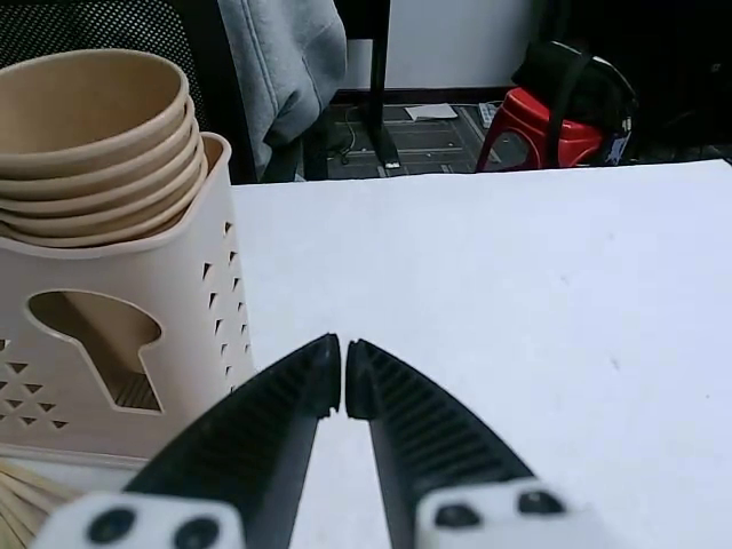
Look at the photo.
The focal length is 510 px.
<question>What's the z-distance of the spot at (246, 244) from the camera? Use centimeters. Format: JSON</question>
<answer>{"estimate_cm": 39.8}</answer>
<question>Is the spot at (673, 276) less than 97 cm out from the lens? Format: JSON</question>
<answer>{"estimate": true}</answer>
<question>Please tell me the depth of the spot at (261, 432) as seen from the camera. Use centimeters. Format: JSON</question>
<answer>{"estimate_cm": 9.7}</answer>
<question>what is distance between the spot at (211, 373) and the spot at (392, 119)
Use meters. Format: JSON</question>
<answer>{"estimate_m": 1.780}</answer>
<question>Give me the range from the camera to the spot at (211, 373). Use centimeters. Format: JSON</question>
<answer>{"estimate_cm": 21.9}</answer>
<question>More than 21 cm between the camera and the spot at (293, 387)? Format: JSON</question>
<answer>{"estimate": false}</answer>
